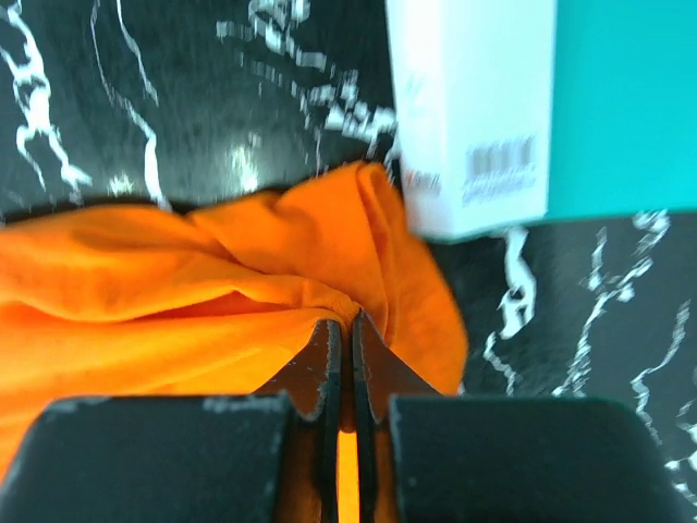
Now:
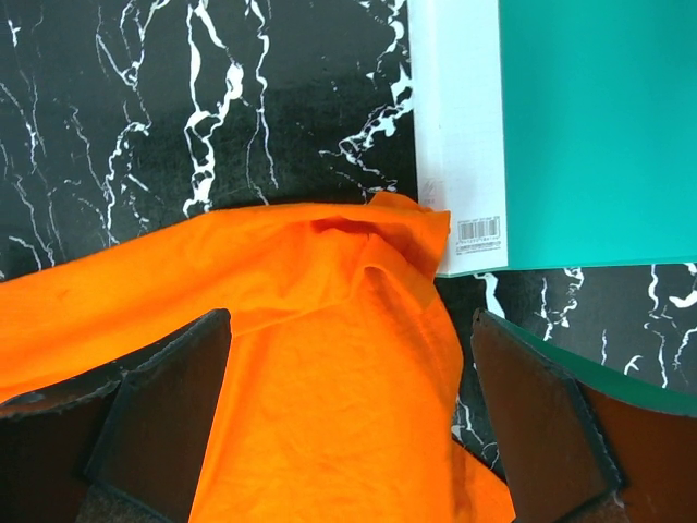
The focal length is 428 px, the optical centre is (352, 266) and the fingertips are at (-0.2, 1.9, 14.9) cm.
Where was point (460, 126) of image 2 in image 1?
out of view
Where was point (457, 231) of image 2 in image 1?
[465, 166]
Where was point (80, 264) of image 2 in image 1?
out of view
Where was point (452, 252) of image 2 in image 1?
[455, 200]
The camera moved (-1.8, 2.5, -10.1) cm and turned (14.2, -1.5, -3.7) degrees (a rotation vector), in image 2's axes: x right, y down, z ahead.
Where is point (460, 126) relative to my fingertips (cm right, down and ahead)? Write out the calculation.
In image 1: out of view, so can't triangulate
Estimated depth ~ 24.0 cm
Right of the camera = (x - centre x) * depth / focal length = (460 - 352) * 24.0 / 428 = 6.1 cm
Down from the camera = (y - centre y) * depth / focal length = (126 - 266) * 24.0 / 428 = -7.9 cm
From the fingertips = (right, down, depth) - fingertips = (6.1, -7.9, 24.0) - (-0.2, 1.9, 14.9) = (6.3, -9.8, 9.1) cm
Would closing now pinch that exact spot? no
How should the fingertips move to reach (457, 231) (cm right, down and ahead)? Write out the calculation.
In image 1: (465, 166)
Lens distortion: small
Without the rotation = (465, 166) rotated by (-14.2, 1.5, 3.7) degrees = (477, 281)
Parallax in y = 281 - 231 = 50 px
Pixels from centre = 281 - 266 = 15 px
Depth = (focal length * move down - pixels from centre * move ahead) / parallax = (428 * 2.5 - 15 * (-10.1)) / 50 = (1070 - (-151.5)) / 50 = 1221.5 / 50 = 24.4 cm
Right of the camera = (x - centre x) * depth / focal length = (457 - 352) * 24.4 / 428 = 6.0 cm
Down from the camera = (y - centre y) * depth / focal length = (231 - 266) * 24.4 / 428 = -2.0 cm
From the fingertips = (right, down, depth) - fingertips = (6.0, -2.0, 24.4) - (-0.2, 1.9, 14.9) = (6.2, -3.9, 9.5) cm
Would closing now pinch that exact spot? no
